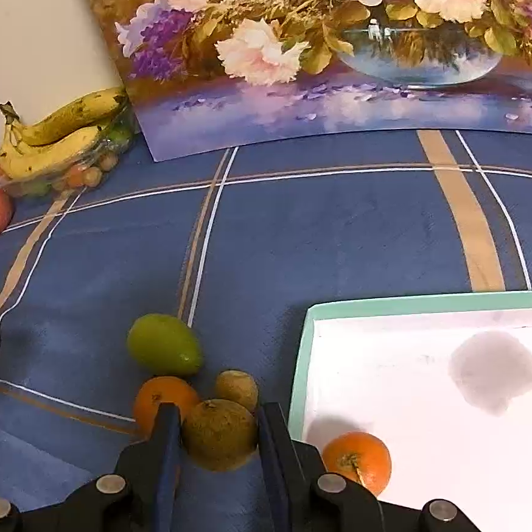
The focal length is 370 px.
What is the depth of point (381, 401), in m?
0.185
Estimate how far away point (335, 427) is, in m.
0.186
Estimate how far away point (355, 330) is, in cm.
20.5
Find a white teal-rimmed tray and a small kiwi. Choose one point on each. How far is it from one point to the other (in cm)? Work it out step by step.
White teal-rimmed tray: at (491, 298), depth ~ 16.6 cm
Small kiwi: at (237, 388), depth ~ 20.2 cm
Gap across the image ~ 15.0 cm
Depth gap = 20.2 - 16.6 = 3.6 cm
Distance = sqrt(gap across the image**2 + depth gap**2) = sqrt(15.0**2 + 3.6**2) = 15.4 cm
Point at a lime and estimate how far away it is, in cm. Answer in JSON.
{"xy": [164, 344], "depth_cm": 22.0}
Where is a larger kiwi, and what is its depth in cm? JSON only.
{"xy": [218, 434], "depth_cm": 11.5}
